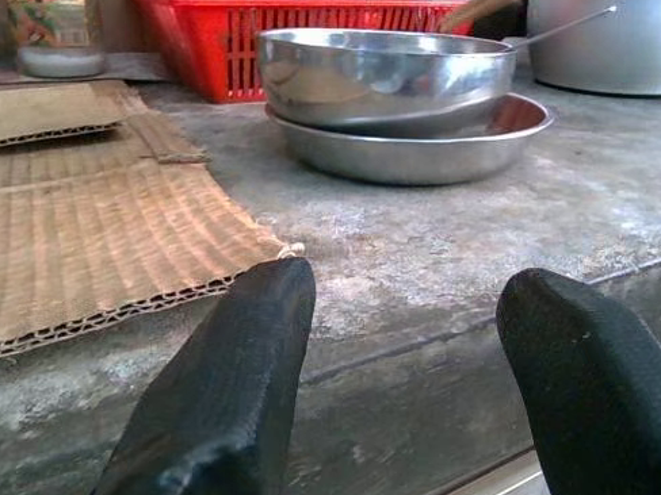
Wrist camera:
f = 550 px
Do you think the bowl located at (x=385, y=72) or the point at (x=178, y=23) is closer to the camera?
the bowl located at (x=385, y=72)
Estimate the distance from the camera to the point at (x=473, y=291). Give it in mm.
189 millimetres
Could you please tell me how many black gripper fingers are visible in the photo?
There are two black gripper fingers visible.
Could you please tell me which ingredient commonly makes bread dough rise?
Yeast
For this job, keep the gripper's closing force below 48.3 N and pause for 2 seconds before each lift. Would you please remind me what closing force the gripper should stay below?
The closing force should stay below 48.3 N.
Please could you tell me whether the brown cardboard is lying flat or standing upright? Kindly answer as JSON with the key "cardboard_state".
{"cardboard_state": "lying flat"}
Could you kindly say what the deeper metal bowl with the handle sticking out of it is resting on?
It is resting on a shallower, wide metal dish.
